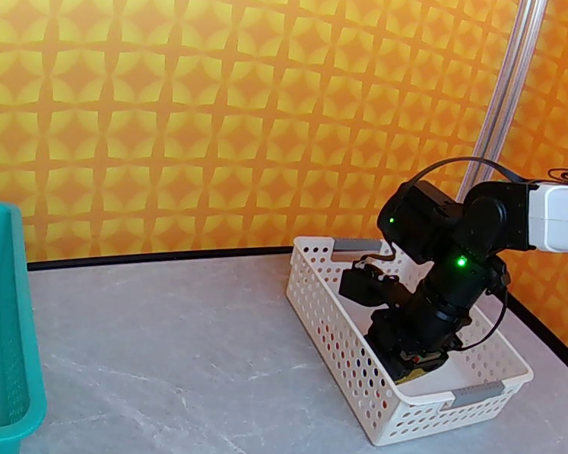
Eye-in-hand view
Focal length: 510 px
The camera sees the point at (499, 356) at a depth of 57 cm.
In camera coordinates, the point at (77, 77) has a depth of 55 cm.
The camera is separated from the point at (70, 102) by 56 cm.
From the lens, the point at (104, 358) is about 50 cm away.
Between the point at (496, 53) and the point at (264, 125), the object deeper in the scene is the point at (496, 53).
